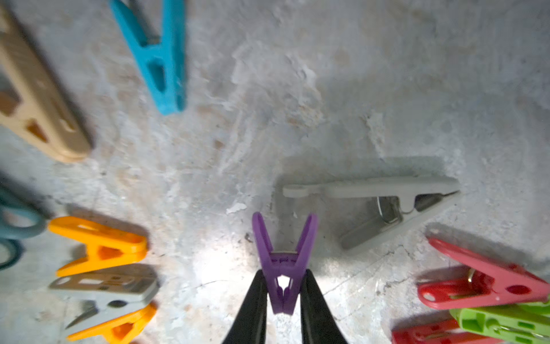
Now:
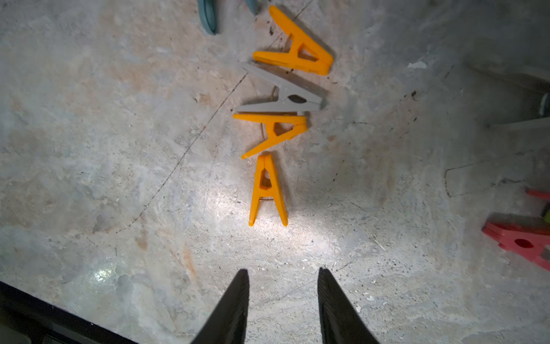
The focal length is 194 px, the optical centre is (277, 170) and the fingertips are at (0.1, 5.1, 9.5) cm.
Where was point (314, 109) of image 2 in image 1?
[139, 306]
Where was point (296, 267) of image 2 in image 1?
out of view
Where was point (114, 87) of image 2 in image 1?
out of view
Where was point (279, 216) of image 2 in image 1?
out of view
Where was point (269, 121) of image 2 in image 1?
[106, 330]
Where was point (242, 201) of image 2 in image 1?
out of view
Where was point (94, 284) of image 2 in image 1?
out of view
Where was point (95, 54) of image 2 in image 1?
out of view
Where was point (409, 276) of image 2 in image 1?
out of view
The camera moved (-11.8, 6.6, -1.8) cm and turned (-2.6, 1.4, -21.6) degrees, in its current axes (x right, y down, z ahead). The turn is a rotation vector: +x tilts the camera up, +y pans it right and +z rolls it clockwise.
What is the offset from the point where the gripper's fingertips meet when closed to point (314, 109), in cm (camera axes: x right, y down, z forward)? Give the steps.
In image 1: (139, 306)
Lens distortion: small
Corrected for the turn = (139, 306) rotated by (2.6, -1.4, 21.6) degrees = (96, 236)
Disparity in x = 96 - 314 = -218 px
Pixels from centre = 96 - 277 = -181 px
Depth = (focal length * move right - pixels from centre * move ahead) / disparity = (194 * (-11.8) - (-181) * (-1.8)) / (-218) = (-2289.2 - 325.8) / (-218) = -2615 / (-218) = 12.0 cm
Right of the camera ~ 2.3 cm
Down from the camera ~ -3.5 cm
From the fingertips = (right, down, depth) - fingertips = (2.3, -3.5, 12.0) - (0.1, 5.1, 9.5) = (2.2, -8.6, 2.5) cm
Would the fingertips close on that exact spot? no
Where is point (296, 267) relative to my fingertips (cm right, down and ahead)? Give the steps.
In image 1: out of view, so can't triangulate
Depth ~ 15.3 cm
Right of the camera ~ 1.5 cm
Down from the camera ~ 7.2 cm
From the fingertips = (right, down, depth) - fingertips = (1.5, 7.2, 15.3) - (0.1, 5.1, 9.5) = (1.4, 2.1, 5.8) cm
Would the fingertips close on that exact spot? no
